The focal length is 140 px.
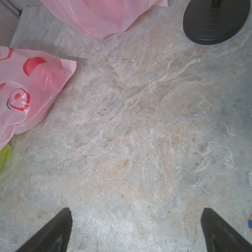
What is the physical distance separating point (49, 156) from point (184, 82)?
0.373m

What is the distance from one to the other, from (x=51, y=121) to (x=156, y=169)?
316 millimetres

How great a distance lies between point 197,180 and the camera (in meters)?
0.235

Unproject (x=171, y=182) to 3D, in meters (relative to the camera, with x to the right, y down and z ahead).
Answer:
(0.084, 0.098, 0.252)

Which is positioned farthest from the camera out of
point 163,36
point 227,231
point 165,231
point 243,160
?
point 163,36

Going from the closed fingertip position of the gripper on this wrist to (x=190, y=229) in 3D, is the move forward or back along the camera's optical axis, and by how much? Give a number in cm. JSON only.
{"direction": "forward", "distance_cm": 13.1}

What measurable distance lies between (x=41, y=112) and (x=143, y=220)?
0.350m

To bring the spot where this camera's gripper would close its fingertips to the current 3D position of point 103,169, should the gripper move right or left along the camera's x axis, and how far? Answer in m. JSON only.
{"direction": "left", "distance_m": 0.056}

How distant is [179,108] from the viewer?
0.897 feet

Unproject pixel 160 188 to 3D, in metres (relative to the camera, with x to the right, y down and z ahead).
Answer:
(0.065, 0.111, 0.257)

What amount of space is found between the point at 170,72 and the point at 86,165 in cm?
27.0

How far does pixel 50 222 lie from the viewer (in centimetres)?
7.9

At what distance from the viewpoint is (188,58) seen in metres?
0.286

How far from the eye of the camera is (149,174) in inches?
10.66

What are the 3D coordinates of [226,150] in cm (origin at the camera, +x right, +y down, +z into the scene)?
(17.1, 3.9, 22.6)

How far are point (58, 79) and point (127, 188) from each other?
30.5cm

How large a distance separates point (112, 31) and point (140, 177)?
31.6cm

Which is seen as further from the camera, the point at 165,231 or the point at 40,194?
the point at 40,194

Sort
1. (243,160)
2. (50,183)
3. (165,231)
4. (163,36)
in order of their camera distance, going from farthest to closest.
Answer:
(50,183) > (163,36) > (165,231) > (243,160)

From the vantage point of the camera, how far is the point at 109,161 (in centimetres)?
31.3

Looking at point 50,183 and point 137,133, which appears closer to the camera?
point 137,133

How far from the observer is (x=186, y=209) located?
9.16 inches

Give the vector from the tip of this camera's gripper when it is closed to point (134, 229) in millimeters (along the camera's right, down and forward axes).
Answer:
(10, 130, 169)

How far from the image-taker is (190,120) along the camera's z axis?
10.23 inches

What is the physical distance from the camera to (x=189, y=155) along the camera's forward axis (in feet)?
0.813

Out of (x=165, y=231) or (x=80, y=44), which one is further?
(x=80, y=44)

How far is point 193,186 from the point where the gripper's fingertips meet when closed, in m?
0.186
